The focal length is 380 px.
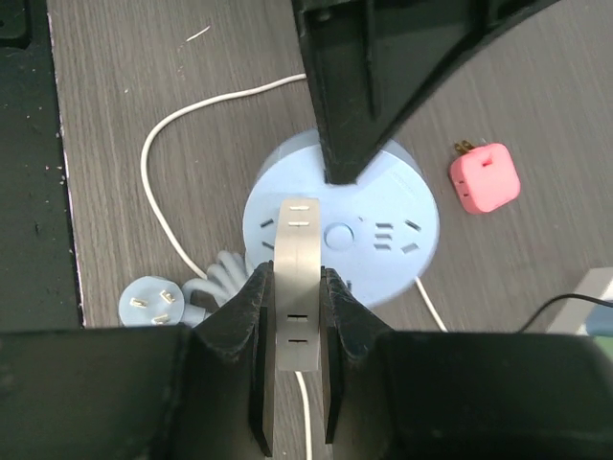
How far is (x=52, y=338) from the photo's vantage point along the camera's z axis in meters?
0.033

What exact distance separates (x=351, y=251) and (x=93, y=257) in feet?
0.538

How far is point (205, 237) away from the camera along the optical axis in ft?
0.864

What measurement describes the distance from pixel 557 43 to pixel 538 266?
0.291m

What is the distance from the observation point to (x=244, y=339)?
74 millimetres

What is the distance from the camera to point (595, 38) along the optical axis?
48.6 centimetres

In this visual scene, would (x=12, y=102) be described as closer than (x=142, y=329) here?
No

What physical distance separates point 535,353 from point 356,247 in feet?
0.537

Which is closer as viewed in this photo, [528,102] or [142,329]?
[142,329]

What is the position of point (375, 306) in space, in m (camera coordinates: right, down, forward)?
(0.054, 0.061, 0.298)

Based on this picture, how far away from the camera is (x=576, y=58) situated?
46.4 centimetres

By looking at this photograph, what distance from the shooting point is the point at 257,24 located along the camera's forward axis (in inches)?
12.35

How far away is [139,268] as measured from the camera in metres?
0.245

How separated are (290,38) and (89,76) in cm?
16.2

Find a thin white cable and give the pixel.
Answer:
(145,168)

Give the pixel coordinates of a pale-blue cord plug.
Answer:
(151, 302)

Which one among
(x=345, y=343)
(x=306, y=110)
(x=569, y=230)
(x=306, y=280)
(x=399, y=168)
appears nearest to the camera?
(x=345, y=343)

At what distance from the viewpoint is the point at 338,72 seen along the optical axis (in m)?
0.139

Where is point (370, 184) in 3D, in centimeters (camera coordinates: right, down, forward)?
(3.0, -2.1, 17.9)
